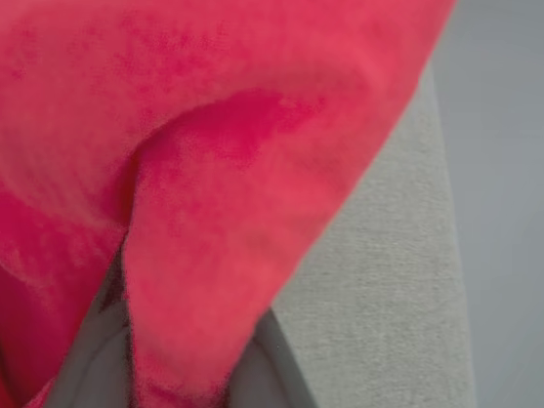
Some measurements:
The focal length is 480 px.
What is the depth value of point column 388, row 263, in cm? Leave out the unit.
24.2
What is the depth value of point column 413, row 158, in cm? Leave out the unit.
24.9
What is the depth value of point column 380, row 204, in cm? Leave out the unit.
24.3
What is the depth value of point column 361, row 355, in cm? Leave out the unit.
23.0
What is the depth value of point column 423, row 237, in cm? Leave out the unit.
25.0
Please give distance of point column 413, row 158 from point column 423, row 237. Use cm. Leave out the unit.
3.7
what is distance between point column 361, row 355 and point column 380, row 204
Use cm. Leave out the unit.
6.8
